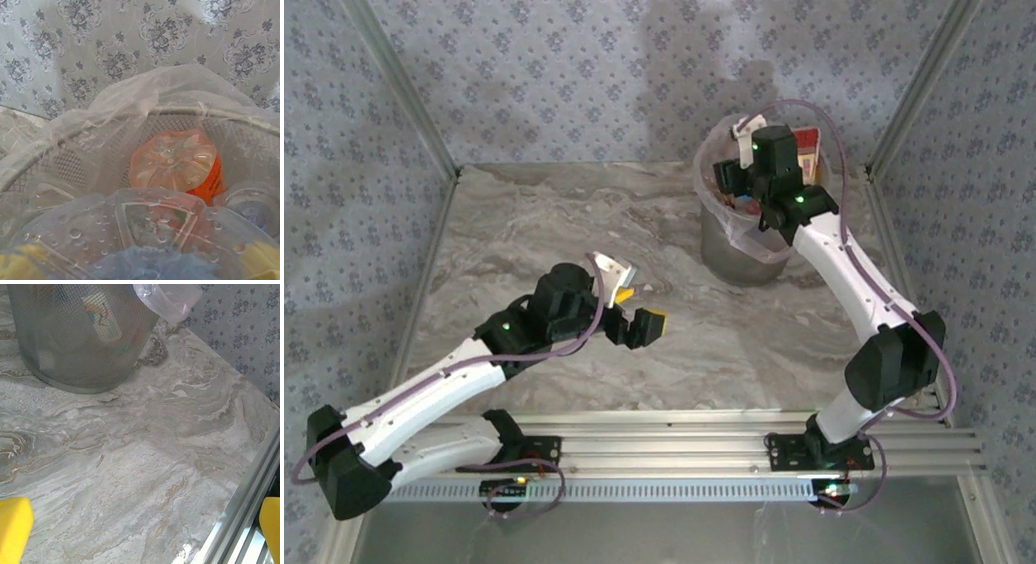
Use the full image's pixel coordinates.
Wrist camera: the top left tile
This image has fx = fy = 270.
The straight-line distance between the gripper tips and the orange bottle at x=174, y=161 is 9.4 centimeters.
